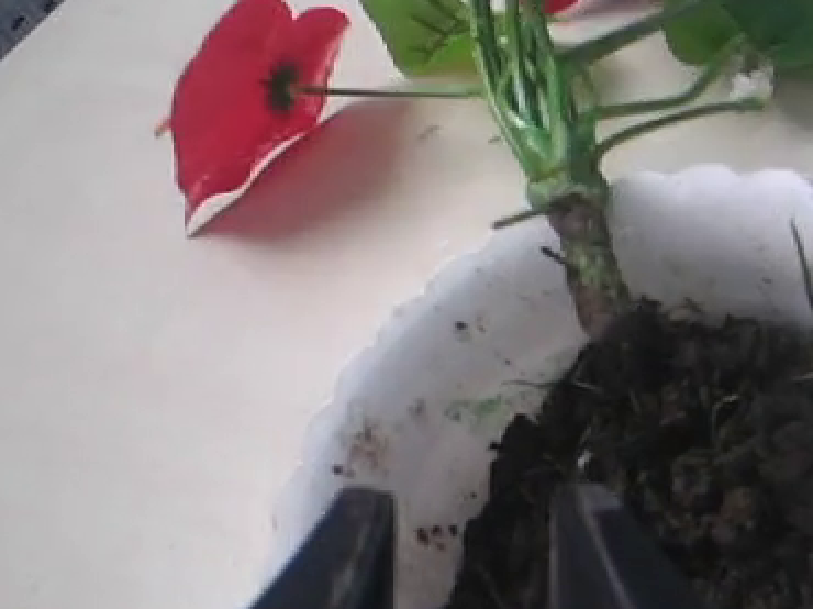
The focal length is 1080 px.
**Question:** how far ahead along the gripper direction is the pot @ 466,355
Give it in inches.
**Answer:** Approx. 3.8 in

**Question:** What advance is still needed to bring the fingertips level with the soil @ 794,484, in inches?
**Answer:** Approx. 1.8 in

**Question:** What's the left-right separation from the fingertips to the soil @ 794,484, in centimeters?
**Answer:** 5.0 cm right

